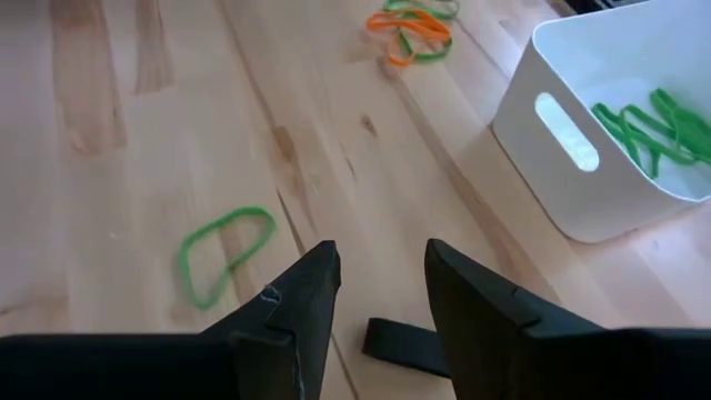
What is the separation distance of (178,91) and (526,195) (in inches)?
10.91

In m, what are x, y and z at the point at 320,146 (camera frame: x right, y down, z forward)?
(-0.025, -0.038, 0.269)

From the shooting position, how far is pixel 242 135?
0.879 ft

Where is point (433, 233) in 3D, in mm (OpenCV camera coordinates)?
(54, 25, 244)

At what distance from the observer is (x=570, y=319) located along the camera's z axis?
0.205 feet

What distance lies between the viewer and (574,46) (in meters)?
0.26

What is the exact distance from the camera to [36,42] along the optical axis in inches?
11.49

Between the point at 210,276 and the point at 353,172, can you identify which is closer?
the point at 210,276

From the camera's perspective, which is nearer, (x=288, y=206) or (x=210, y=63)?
(x=288, y=206)

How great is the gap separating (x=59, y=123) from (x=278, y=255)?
7.48 inches

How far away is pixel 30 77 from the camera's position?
27.5 centimetres

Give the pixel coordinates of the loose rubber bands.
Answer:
(226, 255)

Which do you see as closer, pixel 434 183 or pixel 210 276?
pixel 210 276

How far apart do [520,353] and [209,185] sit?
0.23 meters

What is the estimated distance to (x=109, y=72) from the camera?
0.28 m

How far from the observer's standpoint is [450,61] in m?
0.33

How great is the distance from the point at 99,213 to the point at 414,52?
10.89 inches

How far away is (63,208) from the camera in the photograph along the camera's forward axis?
228mm
